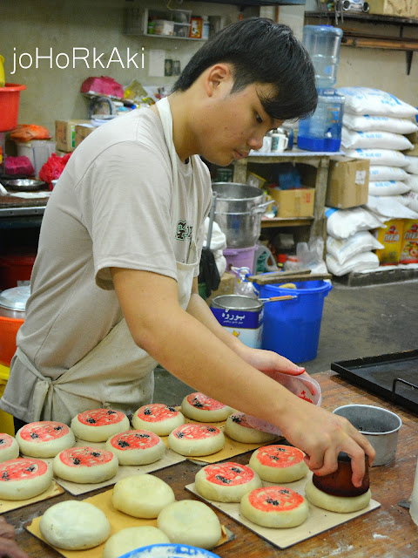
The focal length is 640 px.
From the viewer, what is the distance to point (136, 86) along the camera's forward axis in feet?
17.6

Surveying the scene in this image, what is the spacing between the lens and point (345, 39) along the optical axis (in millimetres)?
6168

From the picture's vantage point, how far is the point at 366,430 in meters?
1.54

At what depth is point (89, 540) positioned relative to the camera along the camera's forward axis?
3.75 ft

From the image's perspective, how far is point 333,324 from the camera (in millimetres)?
4965

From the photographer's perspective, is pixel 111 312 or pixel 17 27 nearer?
pixel 111 312

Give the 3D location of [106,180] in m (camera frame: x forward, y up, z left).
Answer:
(1.23, 0.19, 0.20)

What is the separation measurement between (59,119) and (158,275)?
408 centimetres

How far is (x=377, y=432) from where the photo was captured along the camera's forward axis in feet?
4.77

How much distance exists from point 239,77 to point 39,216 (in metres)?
2.58

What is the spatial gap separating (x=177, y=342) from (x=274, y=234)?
5071 mm

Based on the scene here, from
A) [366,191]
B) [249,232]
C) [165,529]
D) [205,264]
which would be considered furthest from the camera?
[366,191]

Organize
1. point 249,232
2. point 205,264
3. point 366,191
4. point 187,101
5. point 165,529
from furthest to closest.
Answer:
point 366,191
point 249,232
point 205,264
point 187,101
point 165,529

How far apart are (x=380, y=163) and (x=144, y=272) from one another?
5262 millimetres

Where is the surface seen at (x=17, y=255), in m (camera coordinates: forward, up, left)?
(4.04, 0.15, 1.20)

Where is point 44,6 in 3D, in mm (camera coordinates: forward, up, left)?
(4820, 2041, 1231)

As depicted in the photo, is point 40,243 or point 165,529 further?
point 40,243

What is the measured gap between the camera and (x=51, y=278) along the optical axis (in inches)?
60.9

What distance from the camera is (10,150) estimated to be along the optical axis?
4.78 meters

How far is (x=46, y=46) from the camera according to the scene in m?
4.91

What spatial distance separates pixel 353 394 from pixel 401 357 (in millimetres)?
287

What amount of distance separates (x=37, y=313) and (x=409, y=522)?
3.22ft

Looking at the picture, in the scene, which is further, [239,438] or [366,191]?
[366,191]
